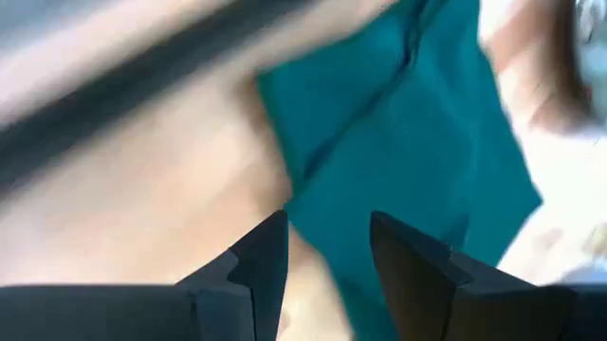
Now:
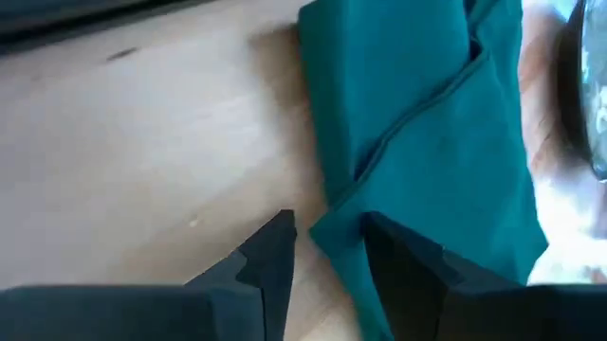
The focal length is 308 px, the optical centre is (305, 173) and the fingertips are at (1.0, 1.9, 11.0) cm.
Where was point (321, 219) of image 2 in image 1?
[289, 201]
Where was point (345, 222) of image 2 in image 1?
[309, 202]
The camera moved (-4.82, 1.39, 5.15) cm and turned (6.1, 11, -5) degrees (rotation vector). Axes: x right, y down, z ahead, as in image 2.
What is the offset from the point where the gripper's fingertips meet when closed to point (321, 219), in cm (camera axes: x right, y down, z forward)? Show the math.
Match in image 1: (289, 201)
Lens distortion: small
With the camera's turn undone = (289, 201) rotated by (-6.1, -11, 5) degrees = (224, 232)
Disparity in x = 224 - 321 = -97 px
Pixels from centre = 224 - 305 = -81 px
Depth = (focal length · move right - pixels from centre · move ahead) / disparity = (308 · (-4.82) - (-81) · 5.15) / (-97) = (-1484.56 - (-417.15)) / (-97) = -1067.41 / (-97) = 11.0 cm
Right of the camera = (x - centre x) · depth / focal length = (321 - 305) · 11.0 / 308 = 0.6 cm
Down from the camera = (y - centre y) · depth / focal length = (219 - 173) · 11.0 / 308 = 1.6 cm
From the fingertips = (right, down, depth) - fingertips = (0.6, 1.6, 11.0) - (1.0, 1.9, 11.0) = (-0.4, -0.3, 0.0) cm
Would the fingertips close on that exact spot? yes
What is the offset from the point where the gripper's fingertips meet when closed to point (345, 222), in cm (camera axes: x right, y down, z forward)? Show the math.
Match in image 1: (309, 202)
Lens distortion: small
With the camera's turn undone = (309, 202) rotated by (-6.1, -11, 5) degrees = (245, 234)
Disparity in x = 245 - 345 = -100 px
Pixels from centre = 245 - 305 = -60 px
Depth = (focal length · move right - pixels from centre · move ahead) / disparity = (308 · (-4.82) - (-60) · 5.15) / (-100) = (-1484.56 - (-309)) / (-100) = -1175.56 / (-100) = 11.8 cm
Right of the camera = (x - centre x) · depth / focal length = (345 - 305) · 11.8 / 308 = 1.5 cm
Down from the camera = (y - centre y) · depth / focal length = (222 - 173) · 11.8 / 308 = 1.9 cm
From the fingertips = (right, down, depth) - fingertips = (1.5, 1.9, 11.8) - (1.0, 1.9, 11.0) = (0.5, 0.0, 0.8) cm
Would the fingertips close on that exact spot? maybe
